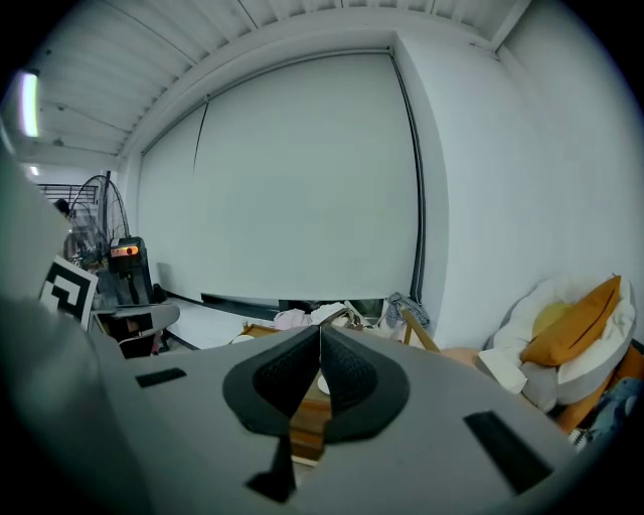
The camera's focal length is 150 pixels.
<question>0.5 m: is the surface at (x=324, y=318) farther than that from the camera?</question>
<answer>Yes</answer>
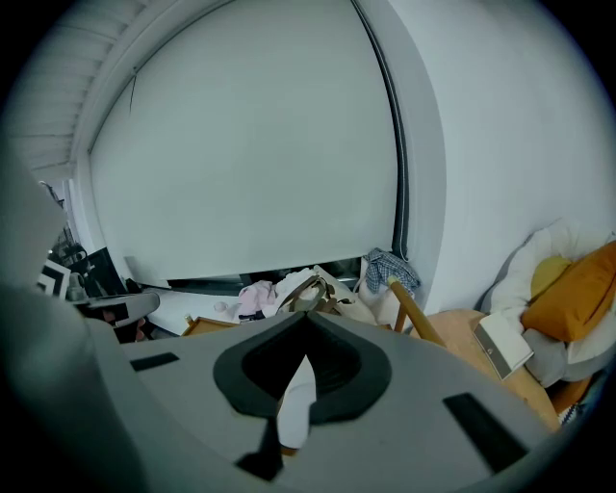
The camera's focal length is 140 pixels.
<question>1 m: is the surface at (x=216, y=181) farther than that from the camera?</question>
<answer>No</answer>
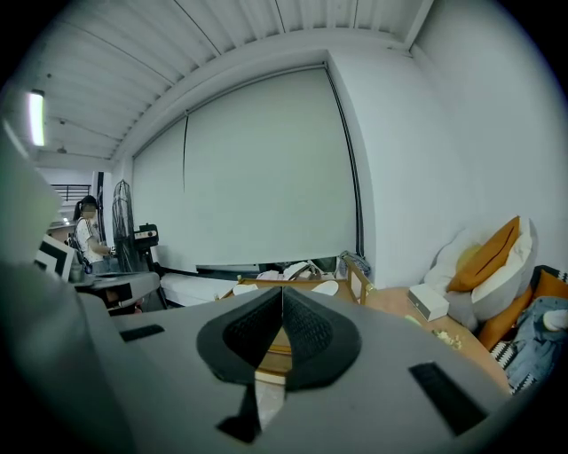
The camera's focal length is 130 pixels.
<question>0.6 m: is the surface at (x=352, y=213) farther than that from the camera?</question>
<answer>Yes</answer>
